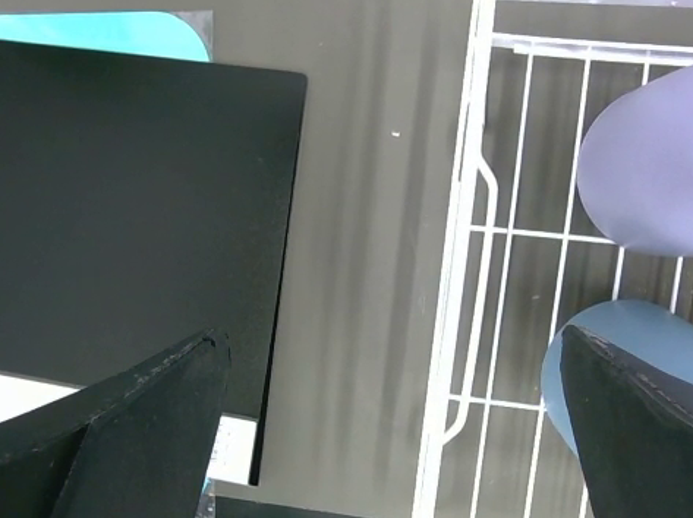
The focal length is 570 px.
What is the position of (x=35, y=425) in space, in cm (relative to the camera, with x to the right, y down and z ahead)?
(-4.6, 2.5, 8.8)

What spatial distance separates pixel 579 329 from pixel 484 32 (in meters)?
0.099

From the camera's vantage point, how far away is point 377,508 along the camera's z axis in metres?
0.336

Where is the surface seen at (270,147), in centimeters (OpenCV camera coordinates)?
(-4.3, -6.3, 33.0)

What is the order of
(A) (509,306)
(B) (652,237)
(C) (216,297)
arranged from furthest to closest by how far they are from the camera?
(C) (216,297) → (A) (509,306) → (B) (652,237)

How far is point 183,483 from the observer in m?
0.121

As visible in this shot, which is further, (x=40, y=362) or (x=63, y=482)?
(x=40, y=362)

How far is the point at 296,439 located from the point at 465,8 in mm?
264

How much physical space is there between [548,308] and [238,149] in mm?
197

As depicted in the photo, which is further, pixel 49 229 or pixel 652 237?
pixel 49 229

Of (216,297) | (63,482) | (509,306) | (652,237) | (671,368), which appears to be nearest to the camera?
(63,482)

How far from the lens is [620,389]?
0.341 ft

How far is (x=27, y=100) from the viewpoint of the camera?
1.169 ft

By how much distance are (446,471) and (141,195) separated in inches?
9.46

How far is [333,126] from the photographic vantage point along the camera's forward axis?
326 millimetres

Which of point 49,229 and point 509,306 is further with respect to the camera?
point 49,229

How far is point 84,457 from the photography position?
84 mm

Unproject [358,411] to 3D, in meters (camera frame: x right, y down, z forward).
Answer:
(0.007, 0.090, 0.334)

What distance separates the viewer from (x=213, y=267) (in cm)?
33.8

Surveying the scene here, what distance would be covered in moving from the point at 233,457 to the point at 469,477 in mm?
136

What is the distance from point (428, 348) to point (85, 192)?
0.730 ft

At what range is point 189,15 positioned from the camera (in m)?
0.337

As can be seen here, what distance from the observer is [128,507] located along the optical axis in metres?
0.097
